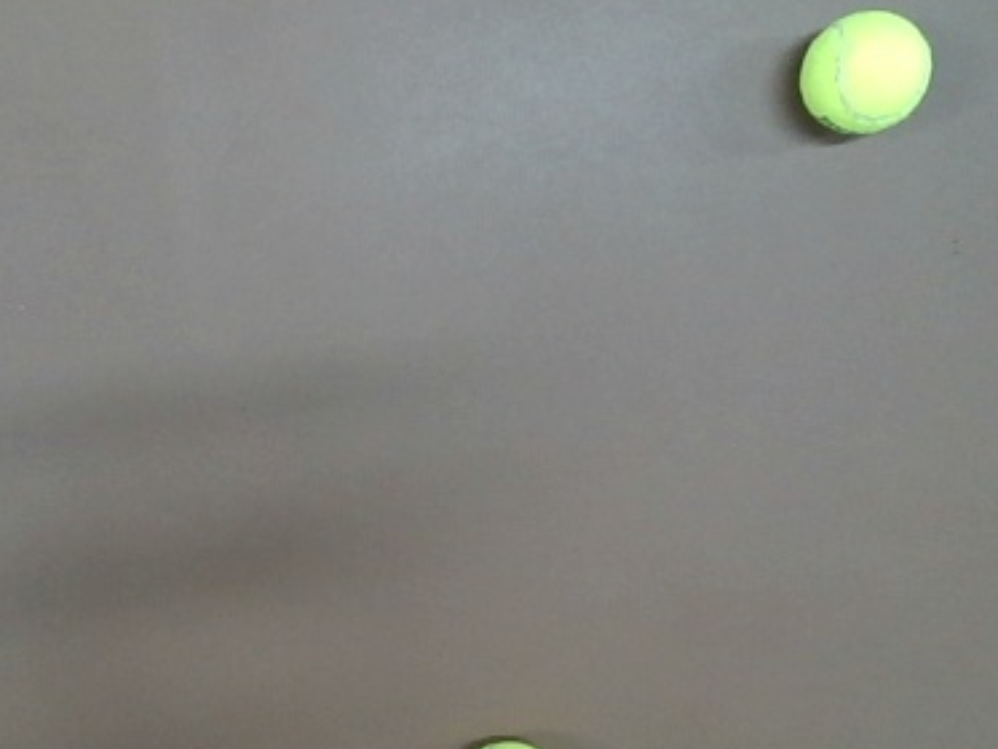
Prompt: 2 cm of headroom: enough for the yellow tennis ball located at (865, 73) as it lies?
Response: No.

